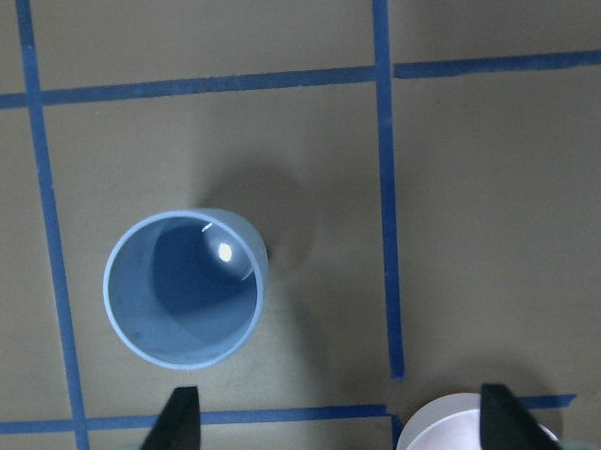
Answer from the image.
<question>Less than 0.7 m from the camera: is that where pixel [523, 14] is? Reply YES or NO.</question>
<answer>YES</answer>
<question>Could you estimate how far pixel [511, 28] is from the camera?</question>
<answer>approx. 0.29 m</answer>
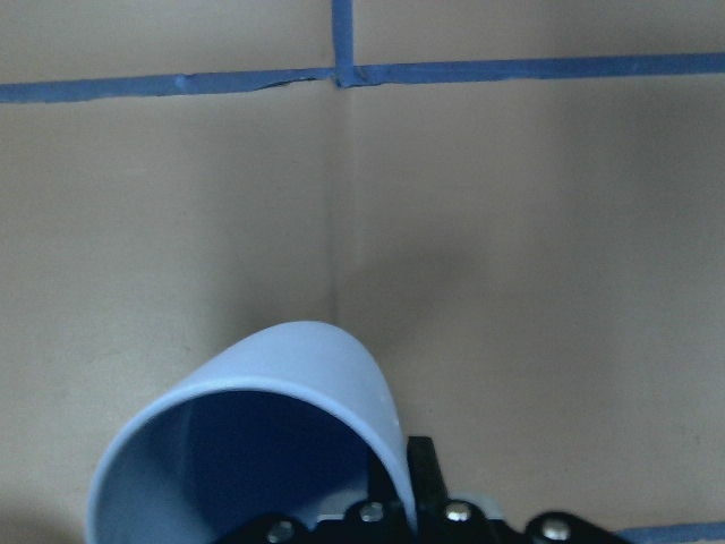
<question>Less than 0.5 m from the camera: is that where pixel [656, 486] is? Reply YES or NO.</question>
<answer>YES</answer>
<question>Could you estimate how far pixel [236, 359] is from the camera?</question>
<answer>approx. 0.15 m</answer>
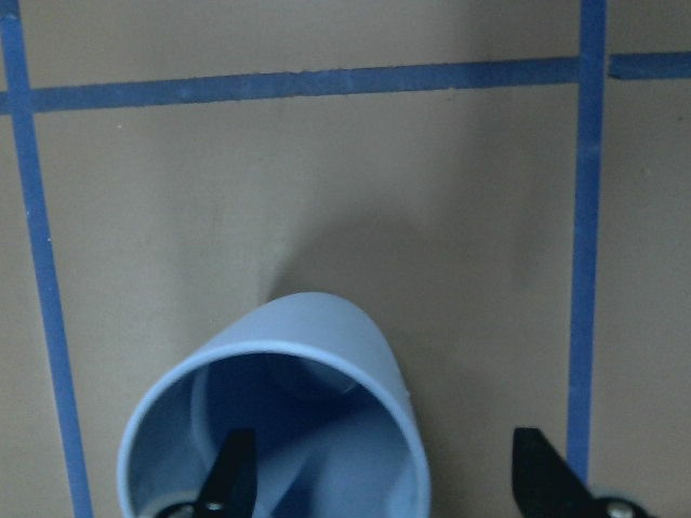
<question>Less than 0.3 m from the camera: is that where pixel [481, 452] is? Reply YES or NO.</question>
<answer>YES</answer>
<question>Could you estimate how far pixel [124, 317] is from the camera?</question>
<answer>approx. 0.23 m</answer>
